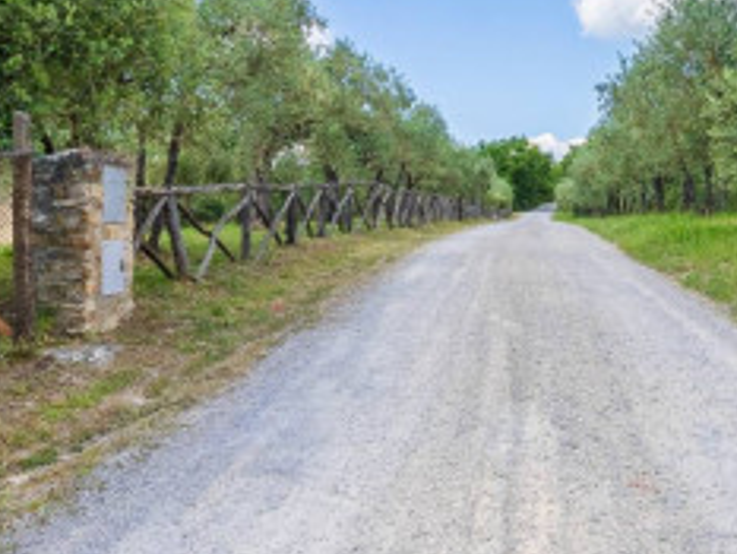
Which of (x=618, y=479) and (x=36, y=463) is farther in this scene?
(x=36, y=463)

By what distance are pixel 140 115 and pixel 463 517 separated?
930 centimetres

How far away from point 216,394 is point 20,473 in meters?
2.03

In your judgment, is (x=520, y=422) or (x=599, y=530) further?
(x=520, y=422)

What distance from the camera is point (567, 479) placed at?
5.51 m

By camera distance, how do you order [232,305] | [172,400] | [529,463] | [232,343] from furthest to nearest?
[232,305] > [232,343] > [172,400] > [529,463]

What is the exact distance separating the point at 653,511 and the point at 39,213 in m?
8.15

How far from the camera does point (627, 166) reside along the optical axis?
148 feet

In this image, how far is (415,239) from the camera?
2946 centimetres

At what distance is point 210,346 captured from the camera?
33.8 feet

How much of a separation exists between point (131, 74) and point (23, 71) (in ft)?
4.43

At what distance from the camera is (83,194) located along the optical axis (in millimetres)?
10152

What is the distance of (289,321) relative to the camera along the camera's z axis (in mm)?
11928

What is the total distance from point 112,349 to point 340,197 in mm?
18777

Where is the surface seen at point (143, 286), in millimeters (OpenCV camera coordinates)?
(-3475, 14, 14369)

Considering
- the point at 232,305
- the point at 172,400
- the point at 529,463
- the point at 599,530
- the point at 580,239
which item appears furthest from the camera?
the point at 580,239

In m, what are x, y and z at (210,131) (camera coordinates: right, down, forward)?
(-3.27, -3.37, 18.32)

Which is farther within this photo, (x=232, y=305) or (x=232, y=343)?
(x=232, y=305)

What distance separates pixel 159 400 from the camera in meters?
8.27

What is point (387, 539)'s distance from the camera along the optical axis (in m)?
4.86

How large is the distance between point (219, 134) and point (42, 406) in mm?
13273

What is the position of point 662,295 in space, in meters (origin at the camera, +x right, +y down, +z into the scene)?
(5.61, 0.38, 14.01)

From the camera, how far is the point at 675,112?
95.3 ft
